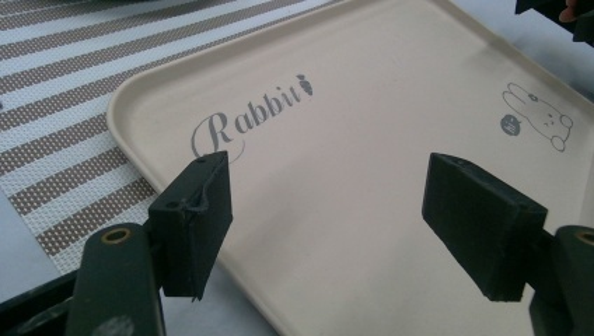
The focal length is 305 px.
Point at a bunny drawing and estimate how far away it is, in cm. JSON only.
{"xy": [540, 116], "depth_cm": 29.0}
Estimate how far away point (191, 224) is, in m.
0.069
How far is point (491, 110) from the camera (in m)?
0.272
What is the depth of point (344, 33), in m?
0.267
